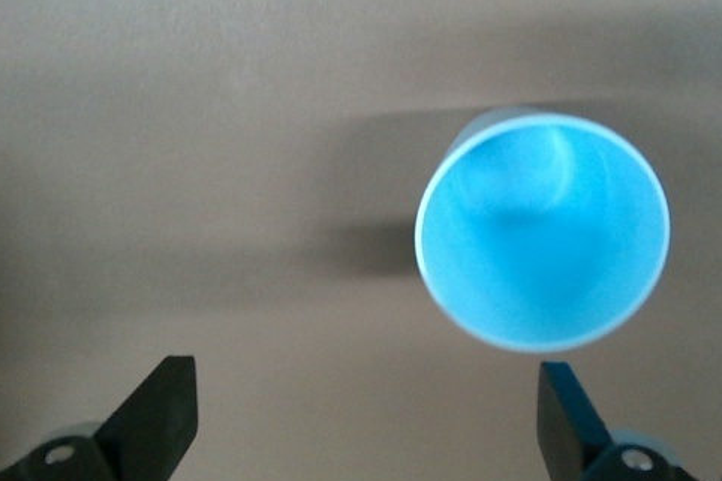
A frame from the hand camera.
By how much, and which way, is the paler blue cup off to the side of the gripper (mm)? right: 68 millimetres
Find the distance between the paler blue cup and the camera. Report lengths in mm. around 247 millimetres
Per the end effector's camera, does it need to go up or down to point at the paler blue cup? up
